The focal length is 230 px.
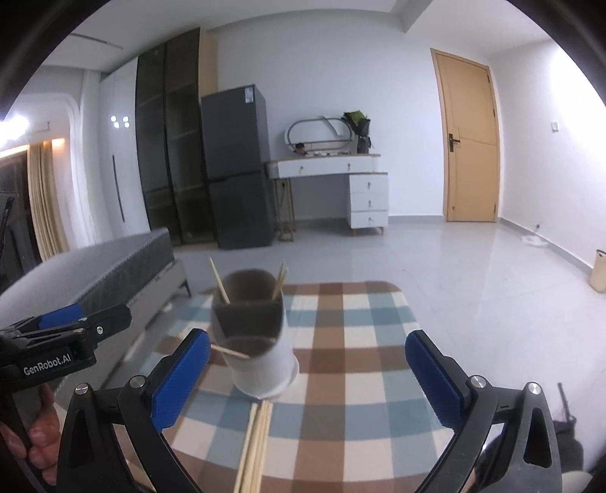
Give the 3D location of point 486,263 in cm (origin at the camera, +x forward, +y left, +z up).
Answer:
(137.9, -132.8, -0.4)

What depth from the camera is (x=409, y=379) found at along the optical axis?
32.8 centimetres

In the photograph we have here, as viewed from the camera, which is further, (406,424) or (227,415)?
(227,415)

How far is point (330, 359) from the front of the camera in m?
0.396

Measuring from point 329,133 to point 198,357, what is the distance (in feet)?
7.691

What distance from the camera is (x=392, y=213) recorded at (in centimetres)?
240.1

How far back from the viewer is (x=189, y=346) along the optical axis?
88 mm

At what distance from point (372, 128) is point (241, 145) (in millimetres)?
1309

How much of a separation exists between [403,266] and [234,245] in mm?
1403

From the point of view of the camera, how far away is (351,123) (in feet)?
6.208

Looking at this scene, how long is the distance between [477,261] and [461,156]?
4.825 feet

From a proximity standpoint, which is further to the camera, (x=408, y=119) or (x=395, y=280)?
(x=408, y=119)

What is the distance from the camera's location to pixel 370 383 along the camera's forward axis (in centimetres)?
33.6

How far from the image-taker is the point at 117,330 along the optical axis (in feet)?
0.389

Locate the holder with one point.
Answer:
[253, 334]

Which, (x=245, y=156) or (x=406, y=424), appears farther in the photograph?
(x=245, y=156)

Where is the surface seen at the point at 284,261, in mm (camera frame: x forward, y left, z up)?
(1704, 179, 15)

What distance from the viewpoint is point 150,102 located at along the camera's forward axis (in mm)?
1463
